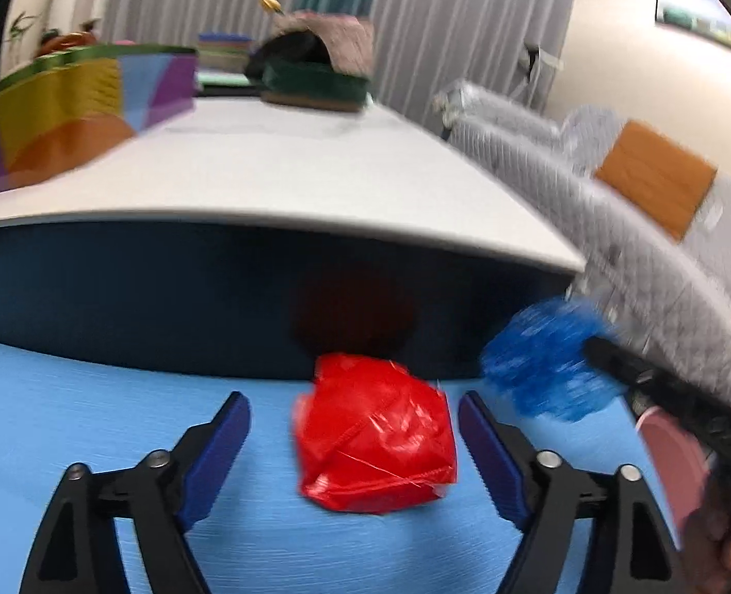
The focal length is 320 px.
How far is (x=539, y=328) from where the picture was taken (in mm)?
139

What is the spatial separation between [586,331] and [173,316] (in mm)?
194

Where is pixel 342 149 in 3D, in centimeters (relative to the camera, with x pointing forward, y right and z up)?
(20.1, -1.5, 10.1)

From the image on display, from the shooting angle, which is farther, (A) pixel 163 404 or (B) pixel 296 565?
(A) pixel 163 404

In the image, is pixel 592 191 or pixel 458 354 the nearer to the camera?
pixel 458 354

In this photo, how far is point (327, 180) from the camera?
14.5 centimetres

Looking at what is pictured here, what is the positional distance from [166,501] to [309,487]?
0.269 feet

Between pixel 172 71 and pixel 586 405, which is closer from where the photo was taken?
pixel 586 405

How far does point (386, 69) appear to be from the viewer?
1522 millimetres

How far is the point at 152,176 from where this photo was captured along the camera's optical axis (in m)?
0.116

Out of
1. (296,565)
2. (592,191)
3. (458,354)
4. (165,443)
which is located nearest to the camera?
(296,565)

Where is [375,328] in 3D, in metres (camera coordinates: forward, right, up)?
(0.150, 0.005, -0.015)

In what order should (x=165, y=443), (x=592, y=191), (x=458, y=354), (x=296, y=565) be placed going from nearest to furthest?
(x=296, y=565) → (x=165, y=443) → (x=458, y=354) → (x=592, y=191)

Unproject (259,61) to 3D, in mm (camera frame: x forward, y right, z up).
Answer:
(392, -169, 389)

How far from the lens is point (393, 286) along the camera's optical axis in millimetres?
135

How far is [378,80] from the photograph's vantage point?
5.133 ft

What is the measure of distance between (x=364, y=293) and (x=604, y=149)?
166.7 centimetres

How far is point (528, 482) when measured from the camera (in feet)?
0.206

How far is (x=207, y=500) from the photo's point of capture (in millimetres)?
65

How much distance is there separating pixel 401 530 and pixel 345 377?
8.1 cm

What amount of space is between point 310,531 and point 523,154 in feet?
3.546

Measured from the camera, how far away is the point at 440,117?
134.0 centimetres

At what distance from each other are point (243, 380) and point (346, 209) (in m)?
0.107
